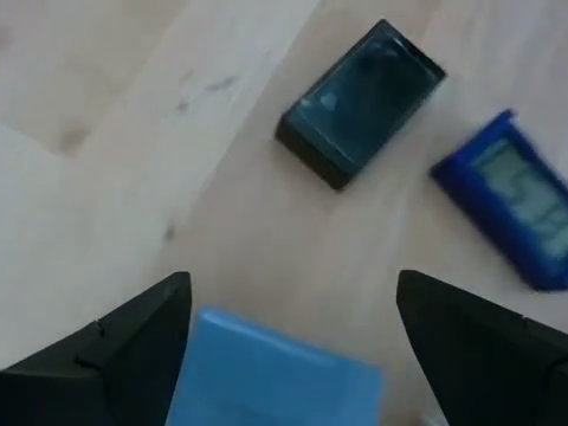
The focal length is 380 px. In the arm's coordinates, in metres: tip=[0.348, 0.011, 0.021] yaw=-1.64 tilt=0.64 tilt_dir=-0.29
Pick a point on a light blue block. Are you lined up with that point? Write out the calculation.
Light blue block: at (272, 379)
Going straight down, the gripper lands at: (274, 291)
Gap right in the picture ≈ -0.007 m
Gap up in the picture ≈ -0.025 m
Picture right, in the arm's axes = (cos(yaw), sin(yaw)) = (cos(-1.64), sin(-1.64)) = (-0.069, -0.998)
Picture up, in the arm's axes = (-sin(yaw), cos(yaw)) = (0.998, -0.069)
Move = gap right × picture right + gap up × picture up = -0.007 × (-0.069, -0.998) + (-0.025) × (0.998, -0.069) = (-0.024, 0.009) m
Goal = tip + move = (0.348, 0.011) + (-0.024, 0.009) = (0.324, 0.020) m
Distance to move = √((-0.024)² + 0.009²) = 0.026 m
Lined up (within 0.02 m)? 0.026 ≥ 0.02, so no
